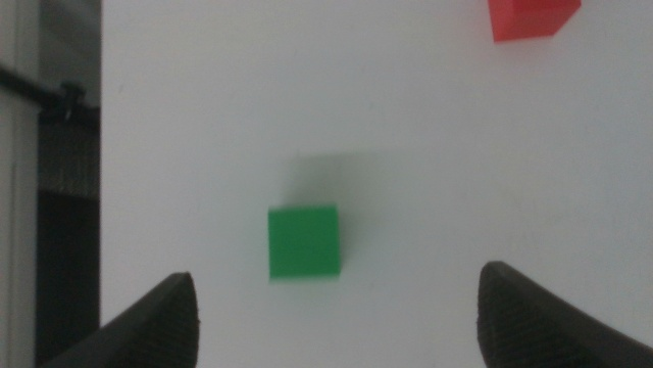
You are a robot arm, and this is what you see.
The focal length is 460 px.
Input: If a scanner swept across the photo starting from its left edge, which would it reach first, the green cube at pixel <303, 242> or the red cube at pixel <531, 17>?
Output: The green cube
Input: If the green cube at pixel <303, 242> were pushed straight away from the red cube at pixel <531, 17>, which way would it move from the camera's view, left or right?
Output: Left
